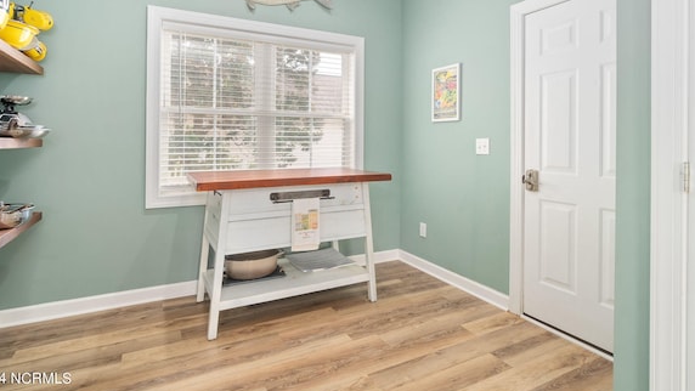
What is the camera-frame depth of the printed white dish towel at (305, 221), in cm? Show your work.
Edge pixels: (305, 198), (305, 251)
Real span across the line of sight ≈ 34.1 cm
Span in the image = 251 − 198 = 53 px
Focal length ≈ 380 px
Depth = focal length × real span ÷ span in the image = 380 × 34.1 ÷ 53 = 244.5 cm
